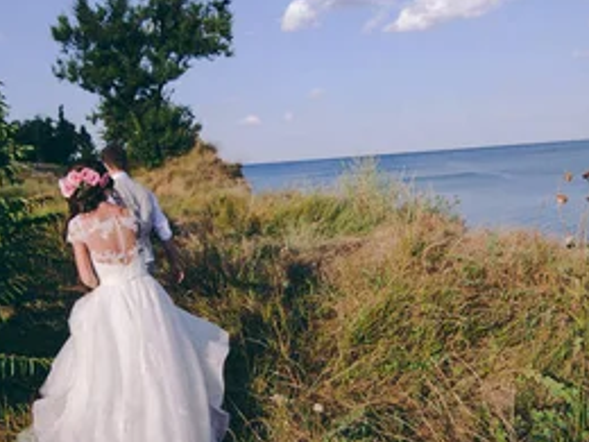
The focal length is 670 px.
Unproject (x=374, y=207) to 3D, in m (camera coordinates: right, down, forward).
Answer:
(1.27, -0.20, 10.95)

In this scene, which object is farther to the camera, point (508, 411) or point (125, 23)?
point (125, 23)

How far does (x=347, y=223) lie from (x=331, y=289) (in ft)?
14.1

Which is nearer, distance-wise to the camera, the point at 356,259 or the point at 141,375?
the point at 141,375

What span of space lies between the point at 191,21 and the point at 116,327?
24.0m

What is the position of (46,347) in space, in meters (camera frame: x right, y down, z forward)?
(-2.08, 1.06, 5.47)

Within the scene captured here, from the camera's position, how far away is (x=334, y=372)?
4876 mm

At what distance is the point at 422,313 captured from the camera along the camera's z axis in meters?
5.37

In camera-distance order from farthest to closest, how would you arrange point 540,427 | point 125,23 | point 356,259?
point 125,23
point 356,259
point 540,427

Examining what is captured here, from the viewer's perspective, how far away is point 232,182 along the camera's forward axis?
19439 millimetres

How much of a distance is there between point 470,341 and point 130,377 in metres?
2.61

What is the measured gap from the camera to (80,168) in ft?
13.9

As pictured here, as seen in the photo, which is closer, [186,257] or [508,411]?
[508,411]

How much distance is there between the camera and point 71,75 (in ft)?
87.6

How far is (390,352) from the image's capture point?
499cm

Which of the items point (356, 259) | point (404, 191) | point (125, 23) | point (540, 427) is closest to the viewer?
point (540, 427)

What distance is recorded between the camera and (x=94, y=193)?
13.9 feet

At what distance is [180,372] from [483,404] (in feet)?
6.01

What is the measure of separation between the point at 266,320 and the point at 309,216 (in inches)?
233

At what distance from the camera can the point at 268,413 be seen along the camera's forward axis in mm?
4536

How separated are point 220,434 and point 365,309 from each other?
172cm

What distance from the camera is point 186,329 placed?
4.27 metres

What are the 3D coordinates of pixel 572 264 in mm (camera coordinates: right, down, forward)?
(2273, 364, 5689)
